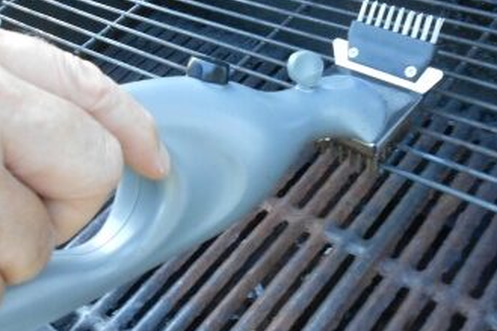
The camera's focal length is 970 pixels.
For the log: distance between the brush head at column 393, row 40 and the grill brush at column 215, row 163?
Roughly 5.7 inches

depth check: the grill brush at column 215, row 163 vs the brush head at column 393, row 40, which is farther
The brush head

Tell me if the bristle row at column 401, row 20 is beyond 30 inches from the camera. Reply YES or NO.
NO

